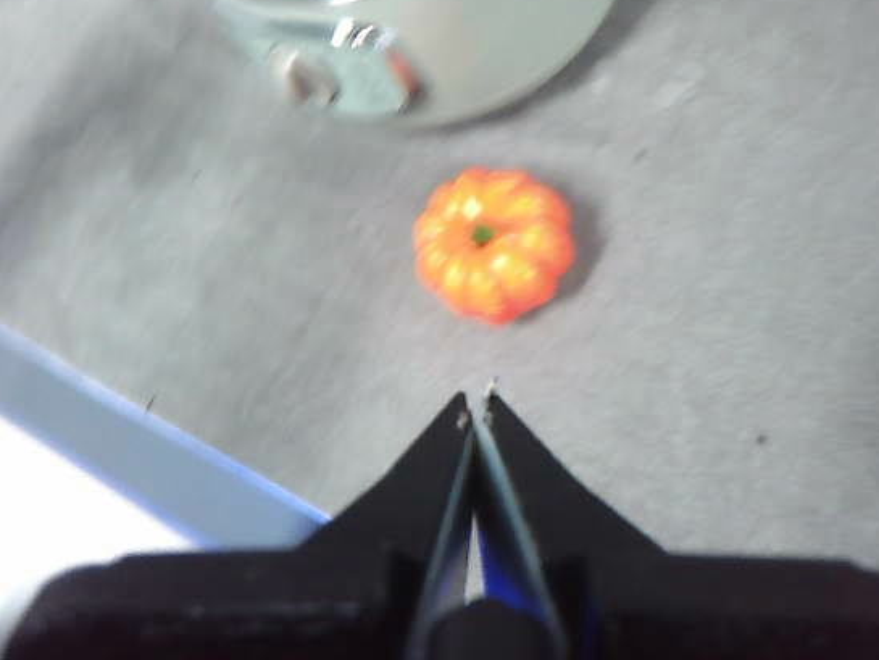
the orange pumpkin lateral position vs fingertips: 0.9 cm right.
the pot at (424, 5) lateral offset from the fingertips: 2.3 cm left.
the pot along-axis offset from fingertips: 24.0 cm.
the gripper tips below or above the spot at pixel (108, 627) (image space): Above.
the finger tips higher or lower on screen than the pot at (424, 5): Lower.
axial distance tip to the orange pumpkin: 22.7 cm.
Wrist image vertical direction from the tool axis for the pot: Up.
